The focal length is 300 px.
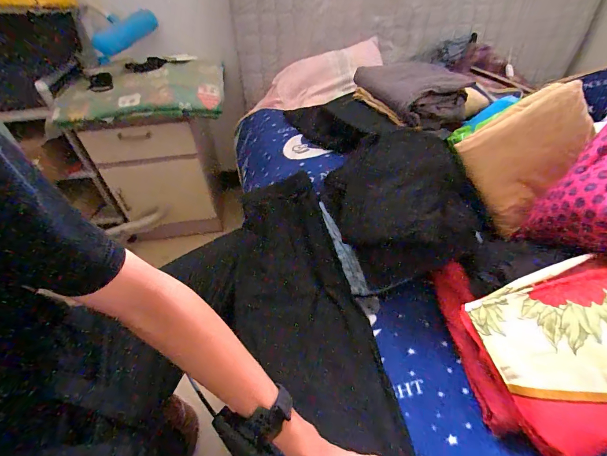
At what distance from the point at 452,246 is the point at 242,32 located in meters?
1.41

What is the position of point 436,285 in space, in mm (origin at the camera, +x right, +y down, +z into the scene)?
(267, 116, 610)

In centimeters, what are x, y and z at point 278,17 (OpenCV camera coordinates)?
(-11.3, -95.3, 138.0)

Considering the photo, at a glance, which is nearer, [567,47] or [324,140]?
[324,140]

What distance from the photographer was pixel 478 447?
454mm

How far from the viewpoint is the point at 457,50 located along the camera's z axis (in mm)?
1397

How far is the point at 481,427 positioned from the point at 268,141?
90.3 centimetres

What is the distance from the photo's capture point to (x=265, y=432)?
0.34 meters

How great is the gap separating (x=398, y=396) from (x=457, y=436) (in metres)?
0.10

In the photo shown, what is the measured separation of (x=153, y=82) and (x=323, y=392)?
1.30 m

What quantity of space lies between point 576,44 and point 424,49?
605mm

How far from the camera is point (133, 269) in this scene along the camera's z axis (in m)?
0.31

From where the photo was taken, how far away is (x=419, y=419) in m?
0.48

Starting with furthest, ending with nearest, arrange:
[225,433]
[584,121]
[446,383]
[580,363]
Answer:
[584,121] > [446,383] > [580,363] > [225,433]

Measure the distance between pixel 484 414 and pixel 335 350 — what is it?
252mm

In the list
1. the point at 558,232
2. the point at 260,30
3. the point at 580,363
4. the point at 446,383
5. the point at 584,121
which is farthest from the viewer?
the point at 260,30

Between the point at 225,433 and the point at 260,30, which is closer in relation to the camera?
the point at 225,433

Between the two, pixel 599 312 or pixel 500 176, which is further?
pixel 500 176

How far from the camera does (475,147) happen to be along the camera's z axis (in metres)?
0.67

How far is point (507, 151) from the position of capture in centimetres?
66.4

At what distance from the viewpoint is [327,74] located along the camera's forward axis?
1.23 m

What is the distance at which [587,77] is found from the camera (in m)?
1.13

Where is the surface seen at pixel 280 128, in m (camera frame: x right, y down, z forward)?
(-0.078, -0.332, 1.023)
